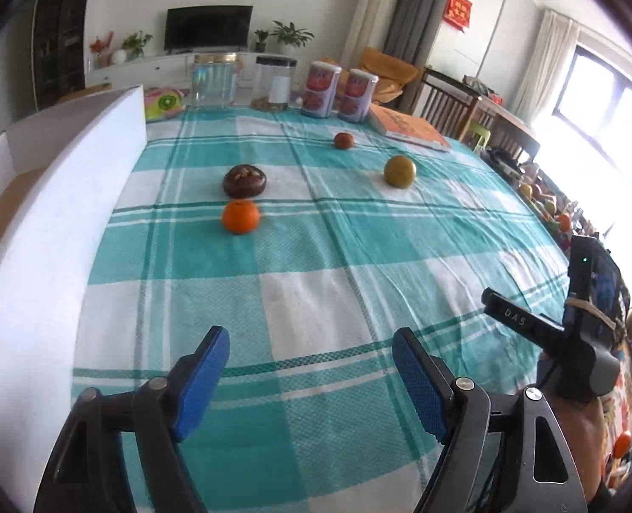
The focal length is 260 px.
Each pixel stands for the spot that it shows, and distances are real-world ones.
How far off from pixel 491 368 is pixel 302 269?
21.1 centimetres

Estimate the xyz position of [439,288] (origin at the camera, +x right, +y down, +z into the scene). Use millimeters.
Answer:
(130, 33, 253)

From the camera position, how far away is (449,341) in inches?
8.26

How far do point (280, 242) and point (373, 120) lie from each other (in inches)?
17.59

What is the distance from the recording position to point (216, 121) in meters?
0.401

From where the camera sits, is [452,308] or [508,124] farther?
[508,124]

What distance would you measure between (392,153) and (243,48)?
2619 mm

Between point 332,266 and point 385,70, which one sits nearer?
point 332,266

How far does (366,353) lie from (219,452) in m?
0.128

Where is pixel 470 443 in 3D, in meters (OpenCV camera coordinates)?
(0.041, 0.048, 0.046)

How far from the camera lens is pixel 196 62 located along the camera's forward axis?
0.350 metres

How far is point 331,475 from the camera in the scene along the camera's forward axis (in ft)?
0.402

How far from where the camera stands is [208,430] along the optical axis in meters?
0.127

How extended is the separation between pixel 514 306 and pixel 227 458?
0.811ft

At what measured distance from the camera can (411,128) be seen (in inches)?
21.45

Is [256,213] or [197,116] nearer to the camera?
[256,213]

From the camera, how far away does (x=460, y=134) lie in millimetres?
1704

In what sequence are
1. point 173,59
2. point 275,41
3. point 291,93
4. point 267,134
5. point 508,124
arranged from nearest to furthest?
point 267,134
point 291,93
point 173,59
point 275,41
point 508,124

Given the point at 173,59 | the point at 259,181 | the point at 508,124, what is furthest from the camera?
the point at 508,124

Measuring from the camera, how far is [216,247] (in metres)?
0.223

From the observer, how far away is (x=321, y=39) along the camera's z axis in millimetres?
2083

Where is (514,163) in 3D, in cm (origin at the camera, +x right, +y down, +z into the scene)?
(79.8, -37.6, 77.8)

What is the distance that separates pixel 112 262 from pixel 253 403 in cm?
17.3
